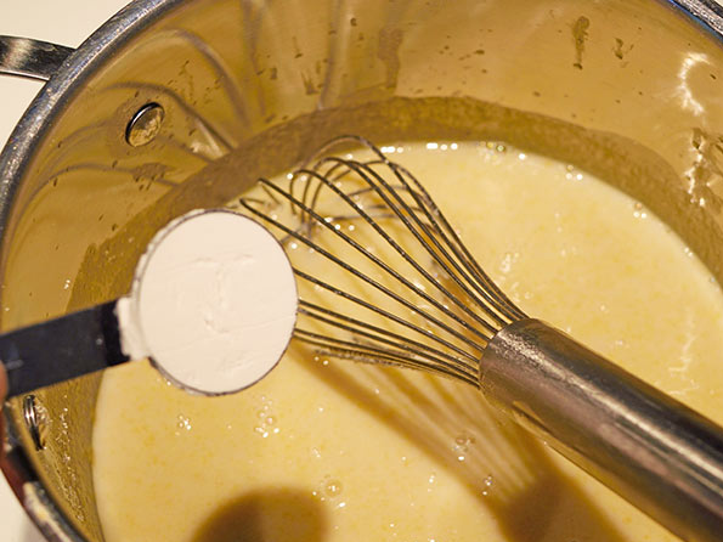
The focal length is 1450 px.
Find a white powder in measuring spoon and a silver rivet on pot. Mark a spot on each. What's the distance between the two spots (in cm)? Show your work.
White powder in measuring spoon: at (212, 303), depth ≈ 33.3 cm
Silver rivet on pot: at (33, 421), depth ≈ 36.4 cm
Difference in the image plane ≈ 5.8 cm
Depth difference = 36.4 − 33.3 = 3.1 cm
Straight-line distance = √(difference in the image plane² + depth difference²) = √(5.8² + 3.1²) = 6.6 cm
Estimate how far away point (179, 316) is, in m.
0.329
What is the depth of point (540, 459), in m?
0.426
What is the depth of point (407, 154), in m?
0.487
